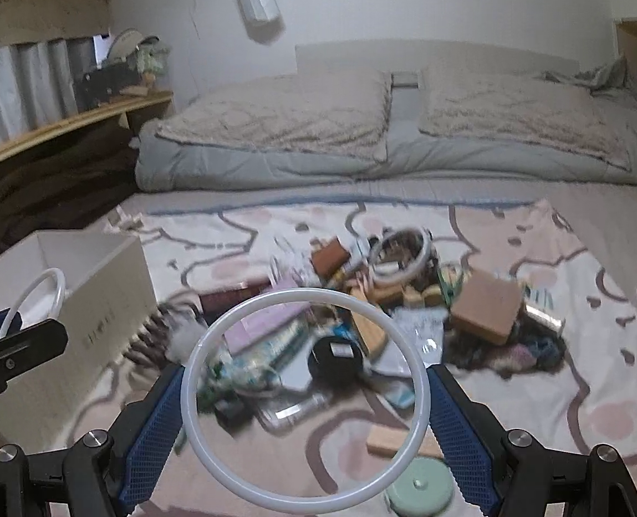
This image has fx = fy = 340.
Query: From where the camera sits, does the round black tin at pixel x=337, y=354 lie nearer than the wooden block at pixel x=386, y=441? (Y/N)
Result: N
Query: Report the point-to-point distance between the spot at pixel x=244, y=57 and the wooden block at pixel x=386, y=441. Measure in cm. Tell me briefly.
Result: 136.4 cm
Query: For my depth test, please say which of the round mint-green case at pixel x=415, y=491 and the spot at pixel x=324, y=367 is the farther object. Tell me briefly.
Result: The spot at pixel x=324, y=367 is further.
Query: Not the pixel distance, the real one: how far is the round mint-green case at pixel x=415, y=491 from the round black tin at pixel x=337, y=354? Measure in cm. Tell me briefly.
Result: Straight line: 13.7 cm.
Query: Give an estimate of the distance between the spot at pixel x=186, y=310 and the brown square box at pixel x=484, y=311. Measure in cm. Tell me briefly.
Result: About 31.1 cm.
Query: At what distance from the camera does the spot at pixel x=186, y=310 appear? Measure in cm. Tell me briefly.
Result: Somewhere near 35.8 cm.
